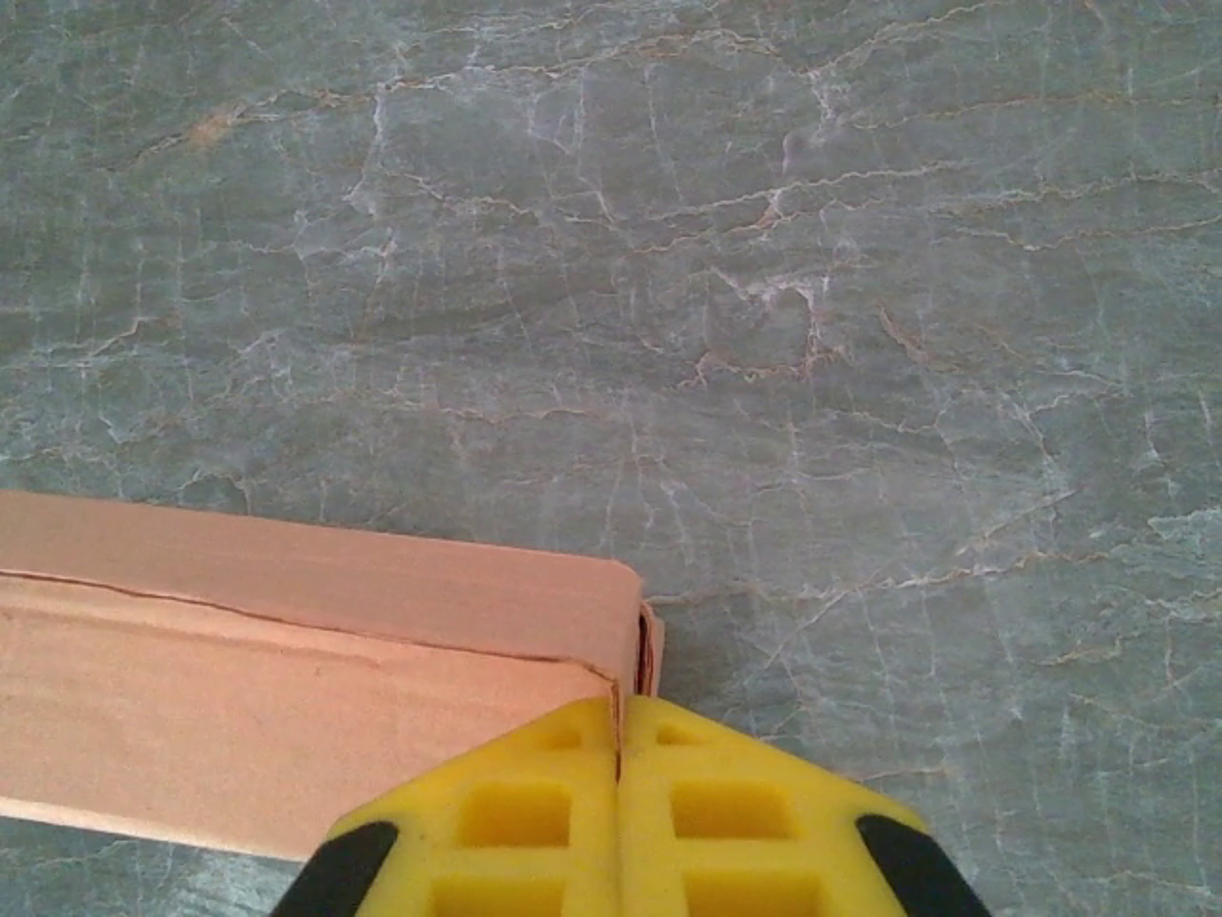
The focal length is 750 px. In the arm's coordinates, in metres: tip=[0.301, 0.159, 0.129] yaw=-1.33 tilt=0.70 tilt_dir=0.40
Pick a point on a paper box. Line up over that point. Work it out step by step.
Paper box: pixel (287, 650)
Where the gripper would land: (676, 678)
Gap right in the image ≈ -0.045 m
Gap up in the image ≈ 0.010 m
Image right, in the arm's axes = (cos(yaw), sin(yaw)) = (cos(-1.33), sin(-1.33)) = (0.238, -0.971)
Image up, in the arm's axes = (-sin(yaw), cos(yaw)) = (0.971, 0.238)
Move = gap right * image right + gap up * image up = -0.045 * (0.238, -0.971) + 0.010 * (0.971, 0.238) = (-0.001, 0.046) m
New position = tip + move = (0.301, 0.159) + (-0.001, 0.046) = (0.300, 0.205) m
Length of the move = sqrt((-0.001)^2 + 0.046^2) = 0.046 m
Lined up before moving (within 0.02 m)? 0.046 >= 0.02, so no
